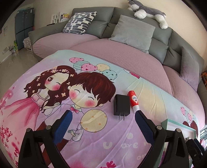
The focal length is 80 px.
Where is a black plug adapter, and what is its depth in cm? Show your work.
Location: (121, 106)
Endpoints: (121, 94), (122, 116)
Apparent size = sqrt((122 - 121)**2 + (116 - 94)**2) = 22 px
Physical size ~ 5.6 cm
Distance = focal length * physical size / apparent size = 80 * 5.6 / 22 = 20.4 cm
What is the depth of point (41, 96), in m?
0.19
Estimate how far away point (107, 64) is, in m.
0.35
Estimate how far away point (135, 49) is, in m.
0.60
